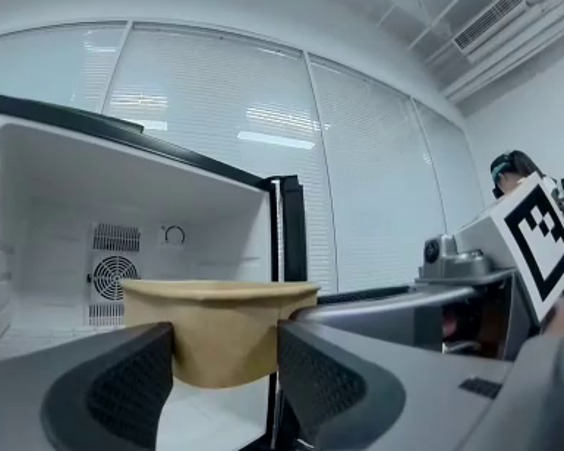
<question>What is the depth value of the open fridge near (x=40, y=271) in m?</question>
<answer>0.211</answer>
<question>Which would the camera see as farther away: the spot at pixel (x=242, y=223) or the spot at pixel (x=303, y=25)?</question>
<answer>spot at pixel (x=303, y=25)</answer>
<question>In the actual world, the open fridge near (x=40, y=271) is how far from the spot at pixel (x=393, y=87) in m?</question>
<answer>2.255</answer>
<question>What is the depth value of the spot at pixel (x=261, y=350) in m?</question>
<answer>0.097</answer>
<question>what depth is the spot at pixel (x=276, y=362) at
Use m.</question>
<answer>0.102</answer>
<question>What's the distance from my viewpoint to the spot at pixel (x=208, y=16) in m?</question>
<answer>0.980</answer>
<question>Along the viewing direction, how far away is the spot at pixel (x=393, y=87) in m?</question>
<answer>1.614</answer>
